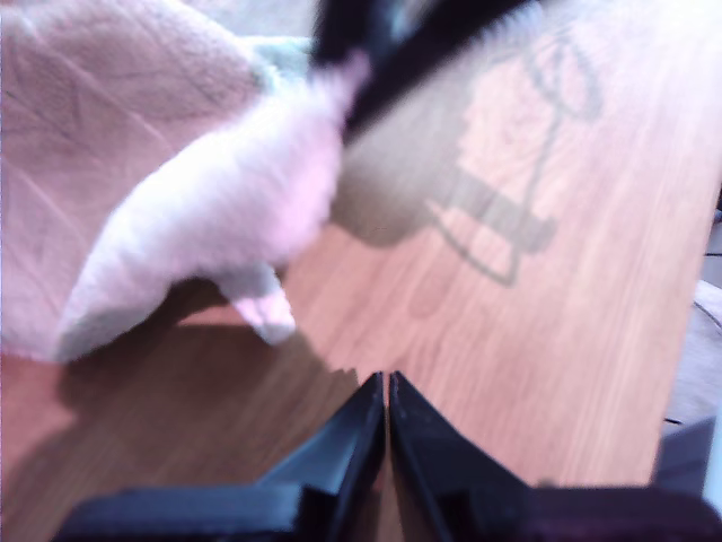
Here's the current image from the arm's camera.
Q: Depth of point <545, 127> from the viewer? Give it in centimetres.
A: approx. 24.6 cm
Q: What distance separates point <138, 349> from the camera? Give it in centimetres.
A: approx. 17.6 cm
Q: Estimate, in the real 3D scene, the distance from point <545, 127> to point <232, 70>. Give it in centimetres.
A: approx. 15.3 cm
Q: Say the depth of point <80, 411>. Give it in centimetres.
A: approx. 16.5 cm
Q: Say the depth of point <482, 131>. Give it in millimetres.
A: approx. 239 mm
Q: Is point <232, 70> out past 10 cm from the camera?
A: yes
